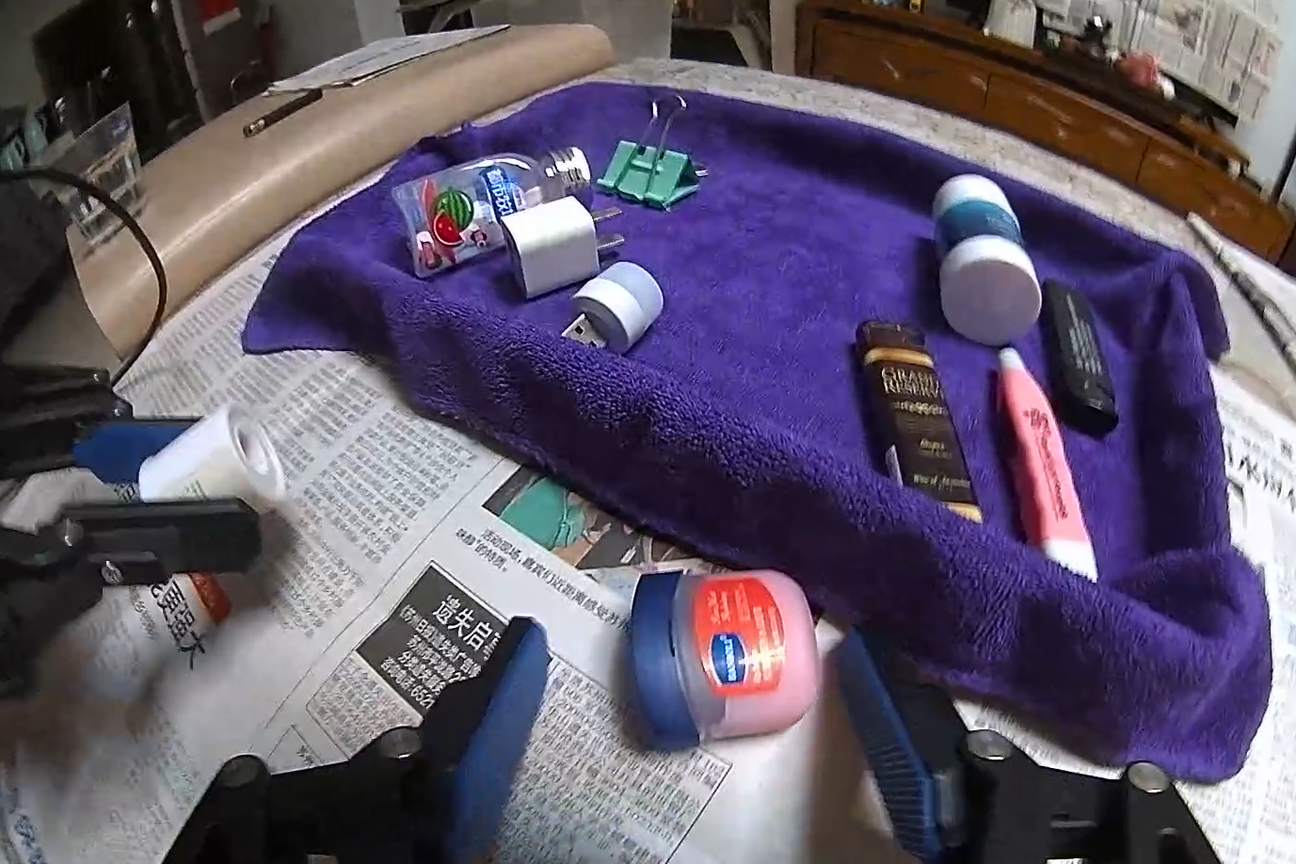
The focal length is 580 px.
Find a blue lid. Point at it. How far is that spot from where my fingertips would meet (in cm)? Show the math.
Where the fingertips would meet: at (698, 643), depth ≈ 12.9 cm
Blue lid: at (669, 726), depth ≈ 10.1 cm
Forward = object depth - fingertip depth = 10.1 - 12.9 = -2.8 cm
Right of the fingertips ≈ -0.6 cm
Down from the fingertips ≈ 0.8 cm
Distance = sqrt(forward^2 + right^2 + down^2) = sqrt((-2.8)^2 + (-0.6)^2 + 0.8^2) = 3.0 cm
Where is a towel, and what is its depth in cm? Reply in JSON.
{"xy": [727, 437], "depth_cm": 11.4}
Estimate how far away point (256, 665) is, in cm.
11.7
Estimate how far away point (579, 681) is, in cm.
12.0
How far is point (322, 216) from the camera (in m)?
0.192
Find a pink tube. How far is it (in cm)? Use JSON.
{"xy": [1046, 488], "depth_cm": 13.1}
